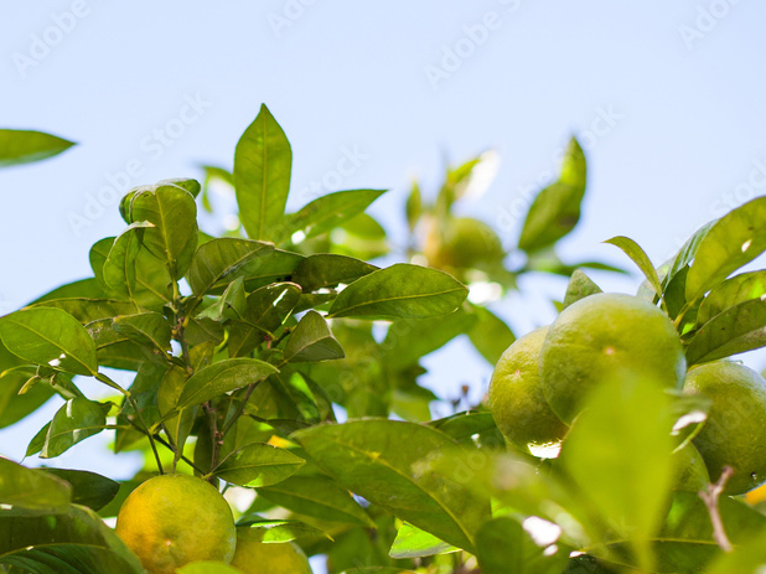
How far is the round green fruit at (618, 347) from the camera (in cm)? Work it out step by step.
Edges: (538, 375), (676, 328)
Real size ~ 6.4 cm
Apparent size = sqrt((676 - 538)**2 + (375 - 328)**2) = 146 px
Focal length ~ 3540 px
Depth = focal length * real size / apparent size = 3540 * 6.4 / 146 = 155.2 cm
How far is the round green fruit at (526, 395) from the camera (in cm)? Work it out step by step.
Edges: (529, 332), (553, 457)
Real size ~ 5.9 cm
Apparent size = sqrt((553 - 529)**2 + (457 - 332)**2) = 127 px
Depth = focal length * real size / apparent size = 3540 * 5.9 / 127 = 164.5 cm
